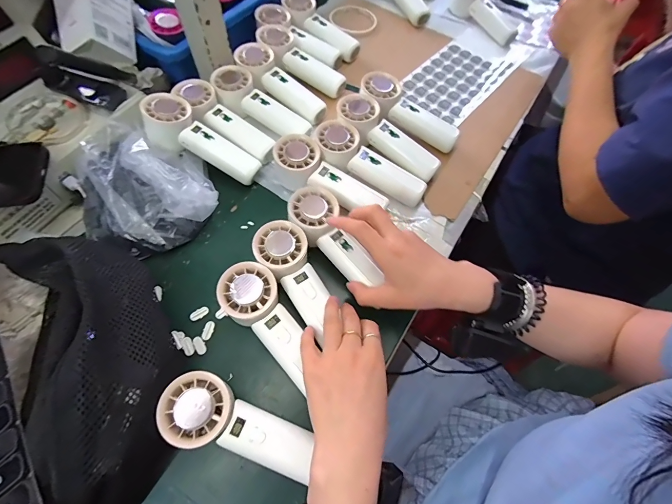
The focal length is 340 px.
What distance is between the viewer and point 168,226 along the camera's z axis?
1.287 ft

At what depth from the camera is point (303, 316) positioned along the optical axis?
0.357m

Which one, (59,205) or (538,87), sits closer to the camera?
(59,205)

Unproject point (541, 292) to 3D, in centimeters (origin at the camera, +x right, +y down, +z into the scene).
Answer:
(20.8, 4.1, 35.2)

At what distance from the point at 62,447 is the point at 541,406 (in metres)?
0.476

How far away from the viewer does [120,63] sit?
0.474m

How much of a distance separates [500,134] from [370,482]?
499 mm

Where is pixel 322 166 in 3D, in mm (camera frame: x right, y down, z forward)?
(-17, -109, 427)

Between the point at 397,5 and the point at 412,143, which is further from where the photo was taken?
the point at 397,5

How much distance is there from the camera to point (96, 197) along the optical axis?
389 mm

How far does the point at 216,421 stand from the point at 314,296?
13.9 centimetres

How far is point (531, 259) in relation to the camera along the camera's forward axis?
0.596 meters

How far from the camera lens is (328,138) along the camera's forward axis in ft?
1.436

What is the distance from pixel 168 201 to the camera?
0.354 metres

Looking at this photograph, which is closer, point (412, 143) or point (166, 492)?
point (166, 492)

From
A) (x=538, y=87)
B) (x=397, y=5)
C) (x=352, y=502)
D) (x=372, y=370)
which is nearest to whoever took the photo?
(x=352, y=502)

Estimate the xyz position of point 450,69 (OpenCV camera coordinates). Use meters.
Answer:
(0.198, -0.318, 0.588)

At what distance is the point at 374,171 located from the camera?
17.33 inches

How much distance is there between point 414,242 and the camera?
1.137ft

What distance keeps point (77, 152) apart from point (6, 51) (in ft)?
0.494

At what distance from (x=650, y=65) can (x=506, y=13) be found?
377 mm

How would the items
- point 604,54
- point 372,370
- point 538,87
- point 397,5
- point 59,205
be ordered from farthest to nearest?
point 397,5 > point 538,87 > point 604,54 > point 59,205 > point 372,370

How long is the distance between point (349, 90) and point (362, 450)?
50.5 cm
